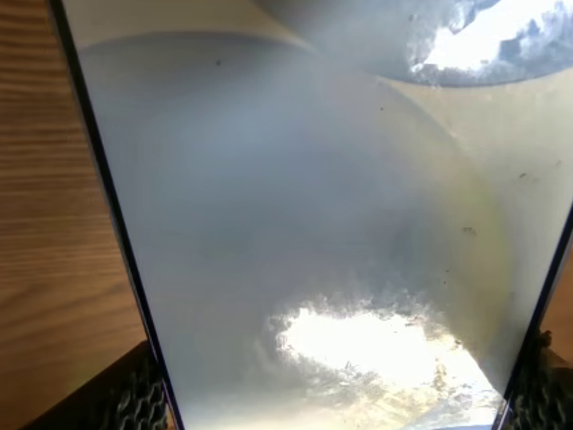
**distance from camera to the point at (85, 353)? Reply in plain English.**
Estimated at 248 millimetres.

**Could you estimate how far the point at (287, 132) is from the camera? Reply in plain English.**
Roughly 62 millimetres from the viewpoint.

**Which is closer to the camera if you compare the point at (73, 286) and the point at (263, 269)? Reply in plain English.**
The point at (263, 269) sits closer.

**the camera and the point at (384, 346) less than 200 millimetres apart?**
yes

